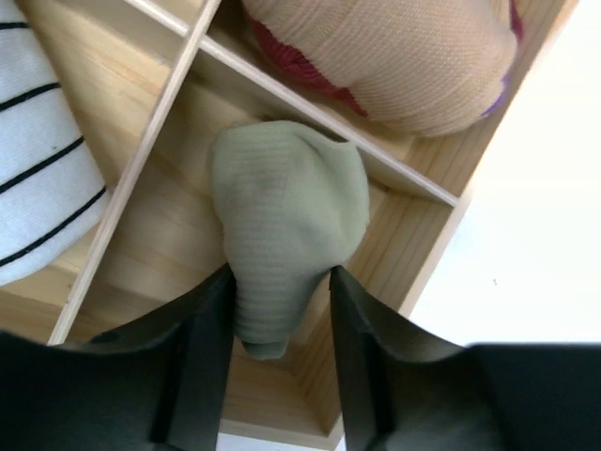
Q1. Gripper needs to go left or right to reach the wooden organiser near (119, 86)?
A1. Left.

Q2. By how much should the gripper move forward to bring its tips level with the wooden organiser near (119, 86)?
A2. 40 mm.

